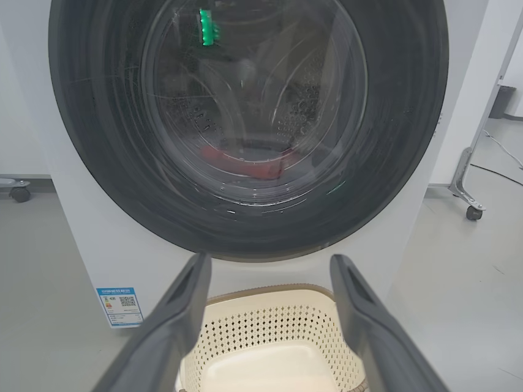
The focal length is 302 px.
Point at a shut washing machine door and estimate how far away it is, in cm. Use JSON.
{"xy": [248, 114], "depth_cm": 45.4}
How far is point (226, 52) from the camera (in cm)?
39.8
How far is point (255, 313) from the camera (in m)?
0.540
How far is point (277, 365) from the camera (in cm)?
54.7
